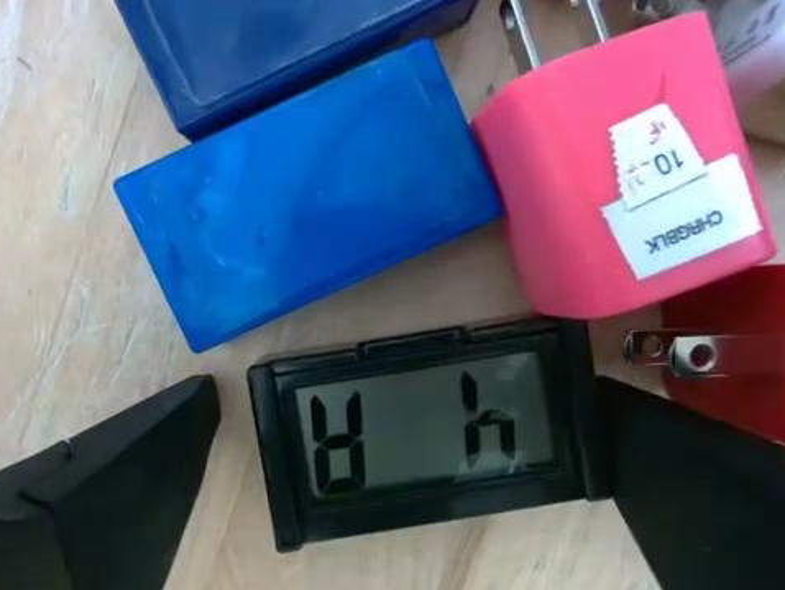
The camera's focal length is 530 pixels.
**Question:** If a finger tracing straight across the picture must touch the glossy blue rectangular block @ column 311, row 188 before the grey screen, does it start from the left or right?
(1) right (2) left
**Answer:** 2

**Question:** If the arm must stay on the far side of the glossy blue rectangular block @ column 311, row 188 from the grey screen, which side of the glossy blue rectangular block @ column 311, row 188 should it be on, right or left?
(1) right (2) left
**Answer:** 2

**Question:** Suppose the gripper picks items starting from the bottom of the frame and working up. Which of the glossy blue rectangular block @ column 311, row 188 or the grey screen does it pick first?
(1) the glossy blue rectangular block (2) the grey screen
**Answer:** 2

